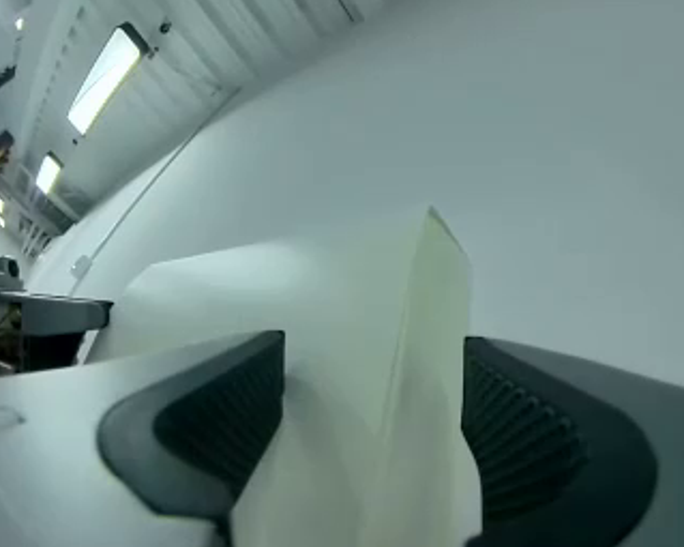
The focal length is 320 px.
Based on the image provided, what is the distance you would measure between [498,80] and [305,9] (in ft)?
4.387

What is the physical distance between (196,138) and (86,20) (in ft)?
4.830

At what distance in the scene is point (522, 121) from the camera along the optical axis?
0.256 metres

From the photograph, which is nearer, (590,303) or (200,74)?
(590,303)

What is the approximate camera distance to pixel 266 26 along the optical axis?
1282mm

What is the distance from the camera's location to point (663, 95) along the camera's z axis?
164 mm

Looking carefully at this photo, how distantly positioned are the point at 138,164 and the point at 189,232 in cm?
223.8

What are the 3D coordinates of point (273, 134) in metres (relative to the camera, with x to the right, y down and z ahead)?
(-0.165, -0.314, 0.693)

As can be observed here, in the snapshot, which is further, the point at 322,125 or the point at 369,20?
the point at 369,20

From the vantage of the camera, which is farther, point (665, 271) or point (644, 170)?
point (644, 170)

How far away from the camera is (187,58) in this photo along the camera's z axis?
5.100ft

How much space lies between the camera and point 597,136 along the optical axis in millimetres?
196

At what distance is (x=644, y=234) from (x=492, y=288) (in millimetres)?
101

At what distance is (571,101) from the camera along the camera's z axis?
0.747 ft

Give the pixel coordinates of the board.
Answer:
(344, 470)

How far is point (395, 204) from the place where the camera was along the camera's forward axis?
0.996ft

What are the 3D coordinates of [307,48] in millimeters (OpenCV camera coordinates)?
(-176, -991, 1213)

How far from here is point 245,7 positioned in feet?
3.986
